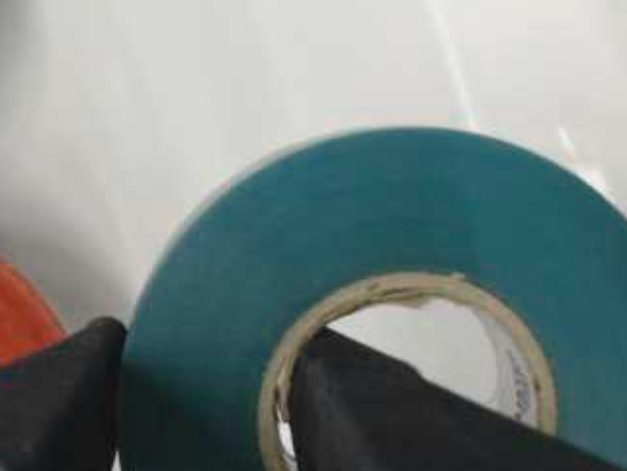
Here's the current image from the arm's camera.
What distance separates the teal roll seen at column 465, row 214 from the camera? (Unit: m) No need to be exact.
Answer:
about 0.16 metres
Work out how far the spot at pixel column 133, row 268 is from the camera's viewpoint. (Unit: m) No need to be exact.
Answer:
about 0.23 metres
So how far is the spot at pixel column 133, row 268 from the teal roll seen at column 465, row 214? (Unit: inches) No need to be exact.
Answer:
about 3 inches
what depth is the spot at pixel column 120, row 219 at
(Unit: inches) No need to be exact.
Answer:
about 9 inches
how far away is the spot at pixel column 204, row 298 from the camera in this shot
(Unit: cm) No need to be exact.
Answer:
about 15 centimetres
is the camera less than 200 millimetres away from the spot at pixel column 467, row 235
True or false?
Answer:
true
